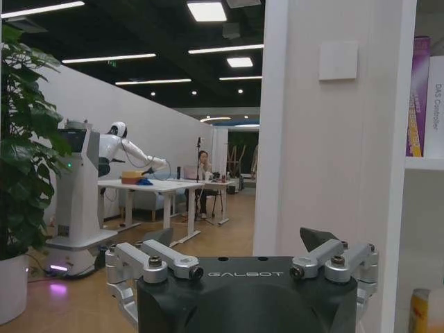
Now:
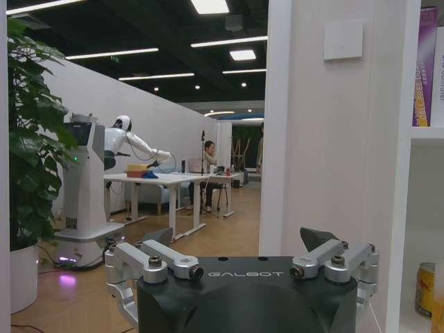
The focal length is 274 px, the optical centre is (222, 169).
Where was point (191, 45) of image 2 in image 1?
[189, 51]
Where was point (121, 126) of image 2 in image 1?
[116, 133]
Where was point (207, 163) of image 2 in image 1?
[202, 169]
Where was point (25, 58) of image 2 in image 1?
[20, 65]
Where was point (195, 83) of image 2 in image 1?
[192, 89]
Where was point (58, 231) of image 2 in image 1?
[50, 238]
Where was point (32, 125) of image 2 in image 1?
[26, 132]
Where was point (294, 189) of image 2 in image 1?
[288, 208]
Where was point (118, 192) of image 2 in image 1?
[112, 199]
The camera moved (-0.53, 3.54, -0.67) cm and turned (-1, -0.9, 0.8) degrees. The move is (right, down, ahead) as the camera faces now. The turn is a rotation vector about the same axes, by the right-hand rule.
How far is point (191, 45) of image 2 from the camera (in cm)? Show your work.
In image 1: (189, 51)
Lens distortion: small
Without the rotation = (189, 51) rotated by (1, 0.9, -0.8) degrees = (191, 46)
Parallax in y = 46 − 45 = 1 px, too small to triangulate
Depth ≈ 629.6 cm
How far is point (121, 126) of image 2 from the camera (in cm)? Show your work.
In image 1: (116, 133)
Lens distortion: small
Without the rotation = (116, 133) rotated by (1, 0.9, -0.8) degrees = (120, 130)
Parallax in y = 130 − 126 = 4 px, too small to triangulate
Depth ≈ 294.1 cm
